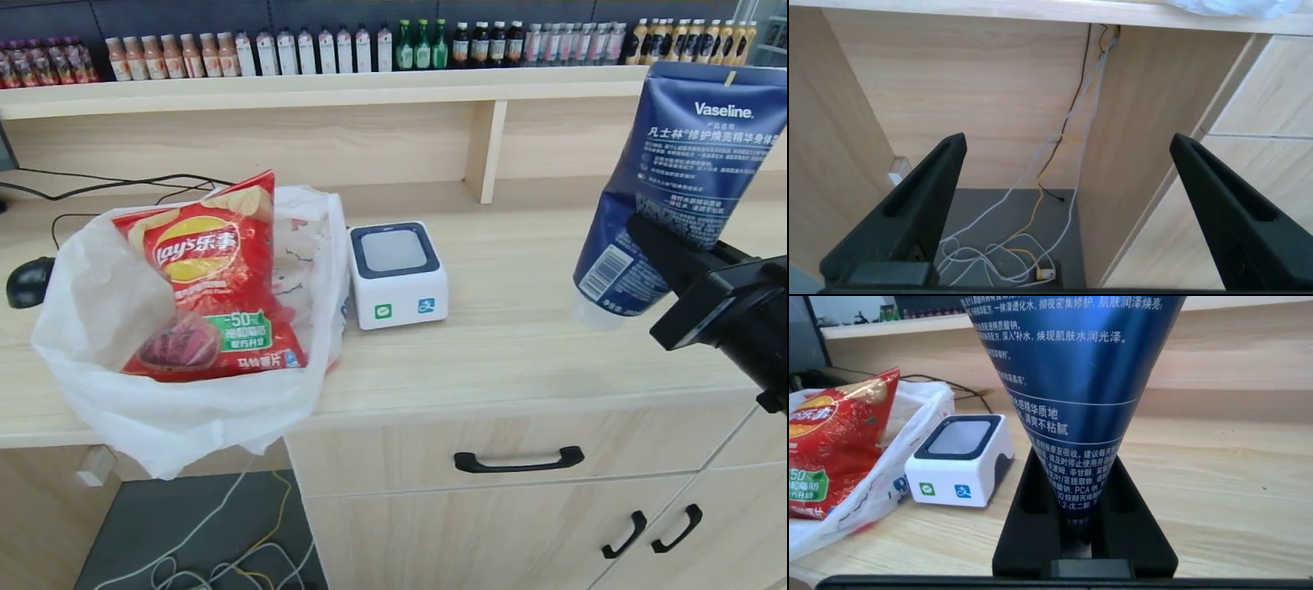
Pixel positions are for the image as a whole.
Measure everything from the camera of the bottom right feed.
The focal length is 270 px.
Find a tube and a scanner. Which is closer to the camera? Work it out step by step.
Tube: at (1067, 402), depth ≈ 6.0 cm
Scanner: at (962, 459), depth ≈ 29.5 cm
Depths: 6.0 < 29.5
Answer: tube
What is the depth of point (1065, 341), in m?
0.052
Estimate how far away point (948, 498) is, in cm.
30.8
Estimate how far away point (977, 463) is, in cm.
28.8
